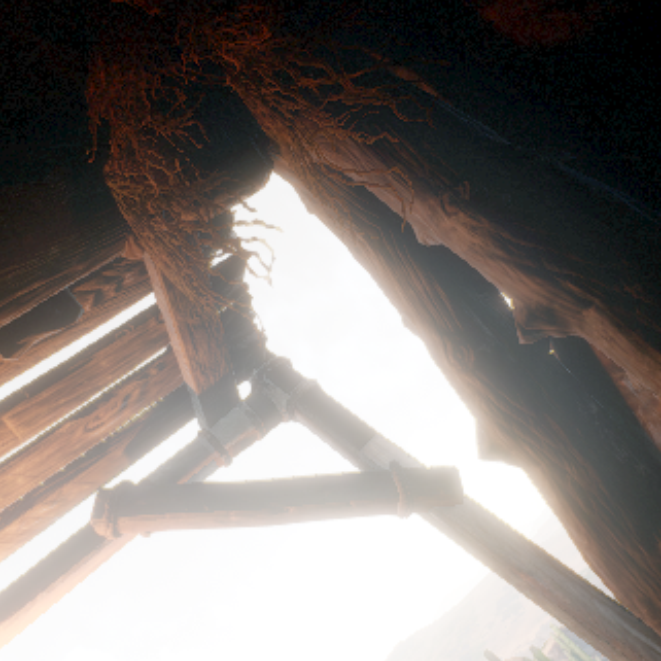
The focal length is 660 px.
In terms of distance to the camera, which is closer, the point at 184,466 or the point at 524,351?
the point at 524,351

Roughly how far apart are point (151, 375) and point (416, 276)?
2.00m

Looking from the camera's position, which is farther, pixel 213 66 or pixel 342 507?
pixel 342 507

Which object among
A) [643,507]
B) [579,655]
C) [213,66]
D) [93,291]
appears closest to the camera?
[213,66]

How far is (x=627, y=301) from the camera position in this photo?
1.69 meters

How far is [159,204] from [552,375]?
1.62 meters

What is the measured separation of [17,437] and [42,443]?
204mm

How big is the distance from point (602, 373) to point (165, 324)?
236 centimetres

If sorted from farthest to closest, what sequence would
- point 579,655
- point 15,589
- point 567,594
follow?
point 579,655
point 15,589
point 567,594

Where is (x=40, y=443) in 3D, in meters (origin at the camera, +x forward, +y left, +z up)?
(3.72, 1.59, -0.59)

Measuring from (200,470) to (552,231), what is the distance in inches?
126

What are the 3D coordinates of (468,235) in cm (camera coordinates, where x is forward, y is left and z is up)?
(189, -40, 29)

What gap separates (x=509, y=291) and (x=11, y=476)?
9.87ft

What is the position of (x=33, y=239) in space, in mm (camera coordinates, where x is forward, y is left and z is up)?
(2259, 1021, 326)

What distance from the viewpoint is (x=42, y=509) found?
13.2 ft

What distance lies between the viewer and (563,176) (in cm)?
181

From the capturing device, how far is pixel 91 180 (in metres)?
2.39

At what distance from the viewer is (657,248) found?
1.66 metres

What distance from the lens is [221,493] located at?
4.06m

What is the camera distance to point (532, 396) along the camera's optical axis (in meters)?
2.59

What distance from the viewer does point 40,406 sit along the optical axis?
352 cm

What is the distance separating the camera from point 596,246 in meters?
1.71

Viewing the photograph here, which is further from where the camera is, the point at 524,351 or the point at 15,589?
the point at 15,589
